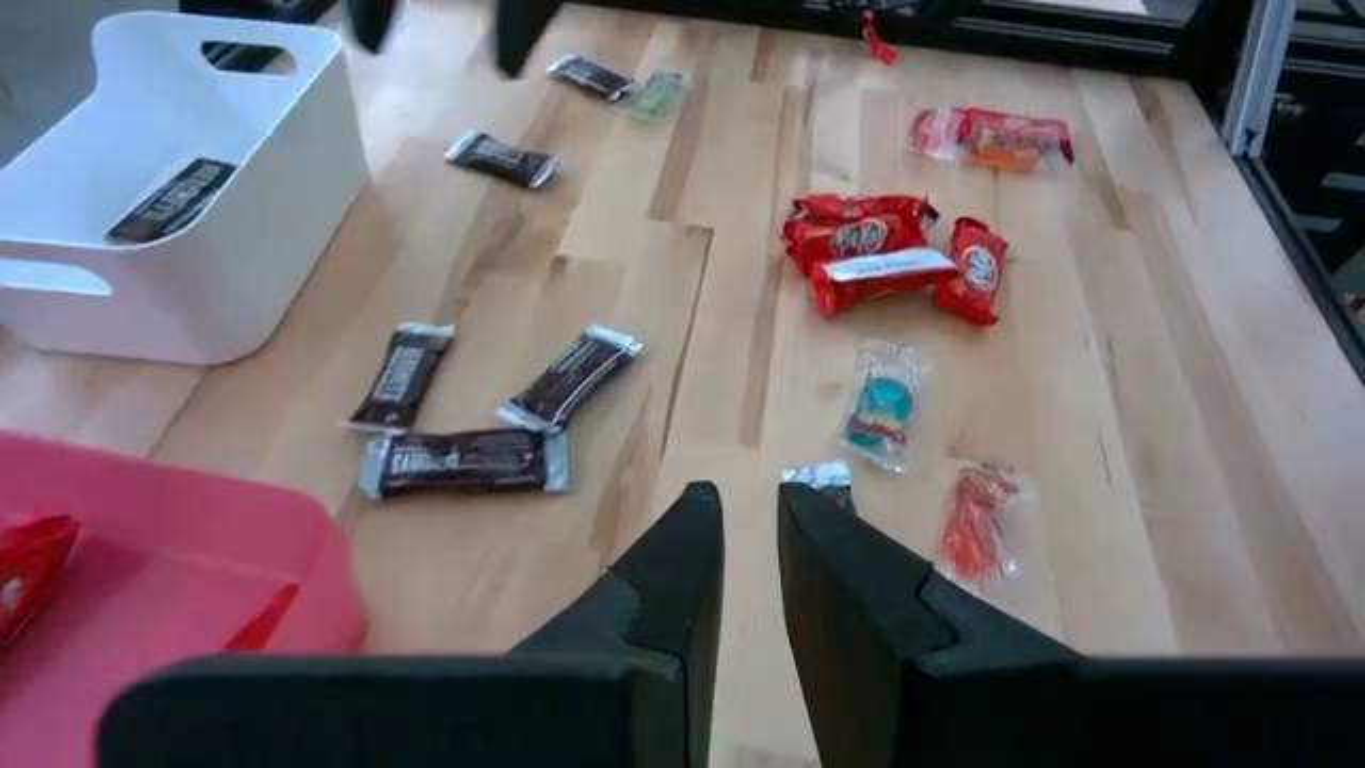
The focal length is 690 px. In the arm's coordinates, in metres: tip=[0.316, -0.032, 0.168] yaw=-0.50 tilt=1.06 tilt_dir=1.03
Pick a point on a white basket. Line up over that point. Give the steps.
White basket: pixel (150, 197)
Spot straight below the gripper: below the image
Offset right in the image ~ -0.312 m
Offset up in the image ~ 0.283 m
Image right, in the arm's axes = (cos(yaw), sin(yaw)) = (cos(-0.50), sin(-0.50)) = (0.878, -0.479)
Image up, in the arm's axes = (-sin(yaw), cos(yaw)) = (0.479, 0.878)
Move = offset right * image right + offset up * image up = -0.312 * (0.878, -0.479) + 0.283 * (0.479, 0.878) = (-0.138, 0.398) m
New position = tip + move = (0.316, -0.032) + (-0.138, 0.398) = (0.178, 0.366) m
Length of the move = sqrt((-0.138)**2 + 0.398**2) = 0.421 m
Lined up before moving (within 0.02 m)? 0.421 >= 0.02, so no
